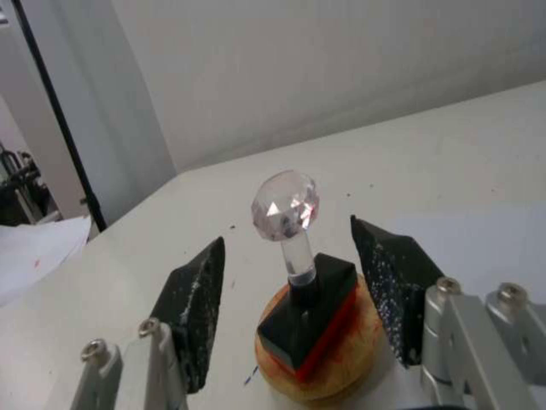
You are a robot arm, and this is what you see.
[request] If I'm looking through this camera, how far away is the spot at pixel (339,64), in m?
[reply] 0.513
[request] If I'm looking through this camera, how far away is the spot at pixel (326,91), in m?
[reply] 0.545
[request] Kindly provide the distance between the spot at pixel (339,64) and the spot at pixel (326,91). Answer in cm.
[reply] 4.6
